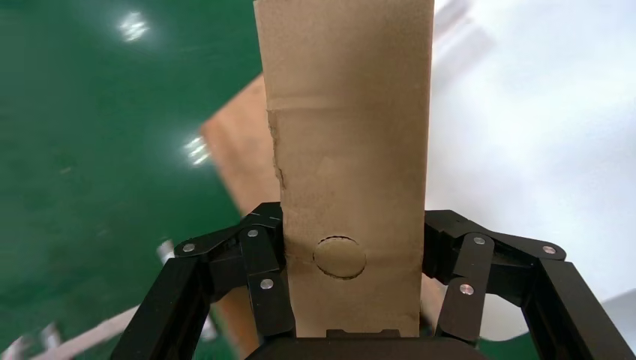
If you stretched a string from the point at column 503, row 38 straight to the point at column 604, row 166, how long would it be? Give it in inches.
Answer: 10 inches.
Let me know the depth of the point at column 600, row 115. Give it in inches.
Answer: 19 inches.
depth from camera for the point at column 604, row 166
Give it in inches.
Answer: 19 inches.
How far off is the point at column 541, row 37 from the point at column 600, row 193? Give it in inches.
Answer: 10 inches.
If I'm looking through this camera, how far away is the point at column 531, row 43? Give it in inches.
Answer: 19 inches.
What's the distance to the point at column 496, row 61 from the camera position? Give it in inches.
Answer: 20 inches.
Length of the straight line joining the point at column 600, row 115 and the point at column 531, row 43? Give it in inches.
Answer: 6 inches.
